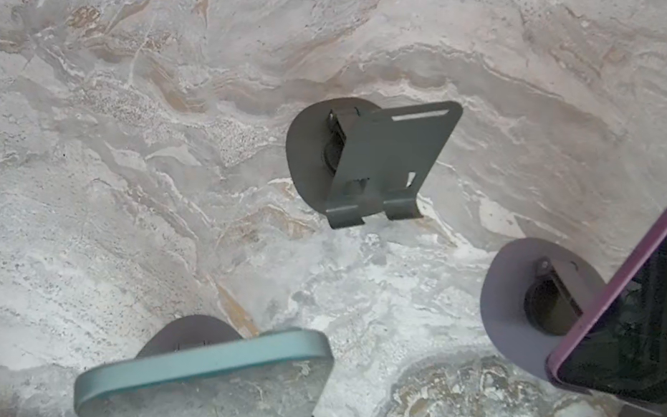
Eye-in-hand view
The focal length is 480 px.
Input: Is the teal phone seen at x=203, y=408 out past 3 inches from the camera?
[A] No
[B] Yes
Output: B
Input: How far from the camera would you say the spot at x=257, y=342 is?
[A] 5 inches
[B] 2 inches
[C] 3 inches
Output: A
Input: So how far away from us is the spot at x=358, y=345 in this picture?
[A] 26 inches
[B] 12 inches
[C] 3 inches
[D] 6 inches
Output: B
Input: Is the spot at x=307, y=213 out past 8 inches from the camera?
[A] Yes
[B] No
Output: A
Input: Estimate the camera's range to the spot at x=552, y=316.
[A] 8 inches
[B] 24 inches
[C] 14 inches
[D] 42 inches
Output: C
